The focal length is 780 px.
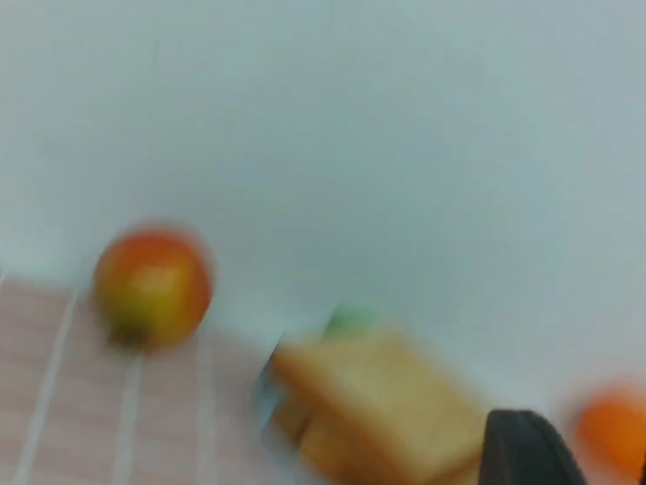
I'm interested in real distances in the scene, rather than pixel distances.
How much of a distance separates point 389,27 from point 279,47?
73 mm

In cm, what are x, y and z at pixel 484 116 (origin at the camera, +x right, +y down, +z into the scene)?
(11.3, -8.8, 55.7)

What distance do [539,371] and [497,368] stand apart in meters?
0.04

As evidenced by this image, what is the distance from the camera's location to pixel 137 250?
48.8cm

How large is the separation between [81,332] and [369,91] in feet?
0.82

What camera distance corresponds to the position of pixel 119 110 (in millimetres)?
509

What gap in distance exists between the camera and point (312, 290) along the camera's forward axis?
0.59 meters

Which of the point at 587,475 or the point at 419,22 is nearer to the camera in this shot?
the point at 419,22

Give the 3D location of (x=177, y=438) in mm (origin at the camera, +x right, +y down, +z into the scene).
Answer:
(-84, 113, 443)

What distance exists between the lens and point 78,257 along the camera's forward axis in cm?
54.6

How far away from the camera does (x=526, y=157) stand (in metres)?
0.58

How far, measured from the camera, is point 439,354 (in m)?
0.64

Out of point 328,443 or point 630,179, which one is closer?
point 328,443

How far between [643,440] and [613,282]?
0.13 meters

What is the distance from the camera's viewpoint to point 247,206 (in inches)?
21.83

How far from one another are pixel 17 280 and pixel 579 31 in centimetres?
41.8

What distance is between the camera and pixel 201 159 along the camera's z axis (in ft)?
1.75

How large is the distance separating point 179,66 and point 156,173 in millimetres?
75

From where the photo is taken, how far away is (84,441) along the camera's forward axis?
410 millimetres

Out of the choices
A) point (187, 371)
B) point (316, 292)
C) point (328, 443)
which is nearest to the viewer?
point (328, 443)

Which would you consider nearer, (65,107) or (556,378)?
(65,107)

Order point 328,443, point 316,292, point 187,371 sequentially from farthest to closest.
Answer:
1. point 316,292
2. point 187,371
3. point 328,443

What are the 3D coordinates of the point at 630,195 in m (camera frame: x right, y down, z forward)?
(0.235, -0.036, 0.607)
